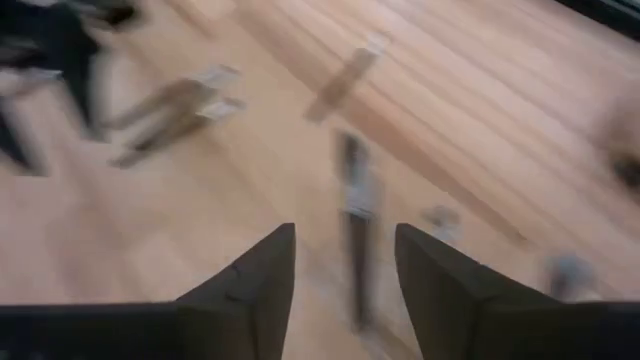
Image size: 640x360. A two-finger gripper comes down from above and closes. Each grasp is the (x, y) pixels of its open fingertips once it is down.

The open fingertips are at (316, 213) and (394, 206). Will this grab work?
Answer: Yes

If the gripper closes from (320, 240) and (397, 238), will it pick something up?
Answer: Yes

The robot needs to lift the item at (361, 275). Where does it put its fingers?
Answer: [[332, 205], [378, 203]]

